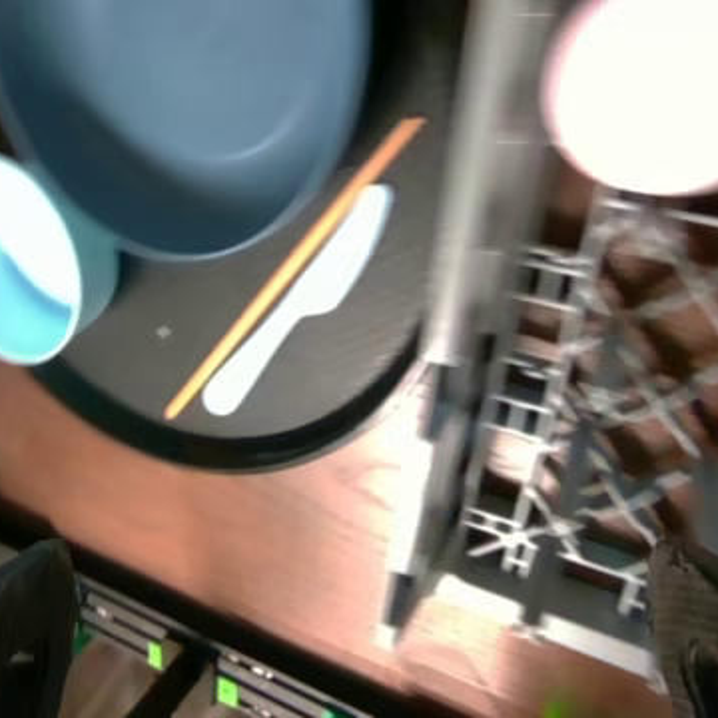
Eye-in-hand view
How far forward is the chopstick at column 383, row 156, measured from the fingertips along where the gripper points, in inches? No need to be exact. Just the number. 10
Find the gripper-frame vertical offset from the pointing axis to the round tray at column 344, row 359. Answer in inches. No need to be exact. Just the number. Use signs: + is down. 3
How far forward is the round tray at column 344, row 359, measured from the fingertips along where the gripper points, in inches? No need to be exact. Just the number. 10
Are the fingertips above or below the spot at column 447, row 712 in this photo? above
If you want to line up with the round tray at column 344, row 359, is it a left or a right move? left
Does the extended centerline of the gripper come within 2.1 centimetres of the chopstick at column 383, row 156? no
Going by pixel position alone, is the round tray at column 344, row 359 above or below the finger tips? above
